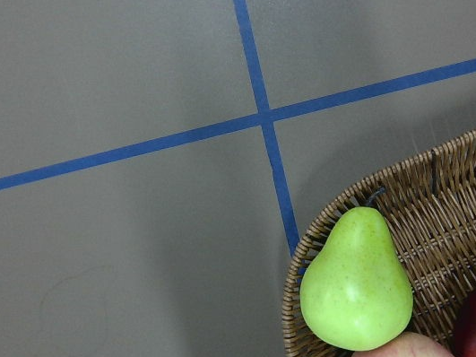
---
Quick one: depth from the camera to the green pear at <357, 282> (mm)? 265 millimeters
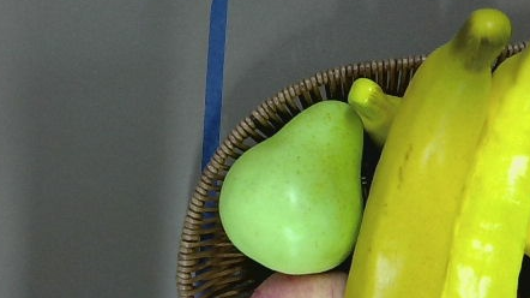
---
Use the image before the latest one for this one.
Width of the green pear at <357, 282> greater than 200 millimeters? no
